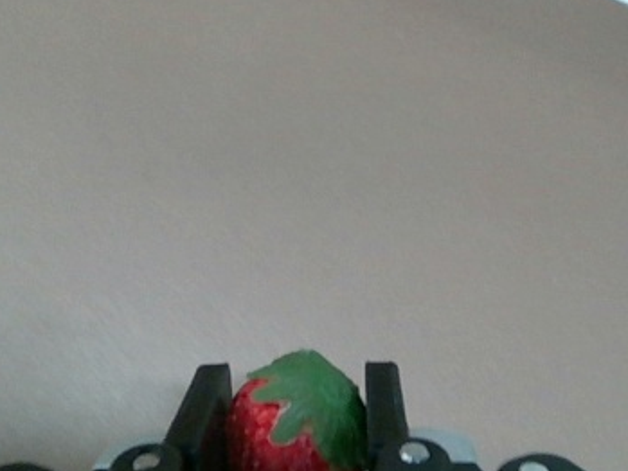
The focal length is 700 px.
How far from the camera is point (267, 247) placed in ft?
0.75

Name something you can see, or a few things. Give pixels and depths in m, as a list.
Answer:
- small red strawberry [276,464]: 0.139 m

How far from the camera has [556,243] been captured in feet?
0.81

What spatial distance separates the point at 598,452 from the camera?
0.23 m

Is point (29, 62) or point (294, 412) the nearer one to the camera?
point (294, 412)

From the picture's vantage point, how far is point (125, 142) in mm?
229

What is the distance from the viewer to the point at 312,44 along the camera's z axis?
254 mm

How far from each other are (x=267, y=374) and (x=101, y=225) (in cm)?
9.5

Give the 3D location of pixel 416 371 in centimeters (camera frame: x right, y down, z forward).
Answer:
(3.3, 4.3, 22.4)

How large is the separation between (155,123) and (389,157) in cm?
8.1

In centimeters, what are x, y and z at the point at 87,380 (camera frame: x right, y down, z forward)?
(-6.4, 4.1, 20.5)

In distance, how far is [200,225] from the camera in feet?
0.74

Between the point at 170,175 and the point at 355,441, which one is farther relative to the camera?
the point at 170,175

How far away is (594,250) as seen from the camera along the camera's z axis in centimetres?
25.0

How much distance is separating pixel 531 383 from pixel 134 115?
0.519 feet

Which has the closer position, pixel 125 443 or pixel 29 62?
pixel 125 443

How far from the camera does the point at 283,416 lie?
0.14m

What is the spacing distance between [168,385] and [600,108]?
7.57 inches
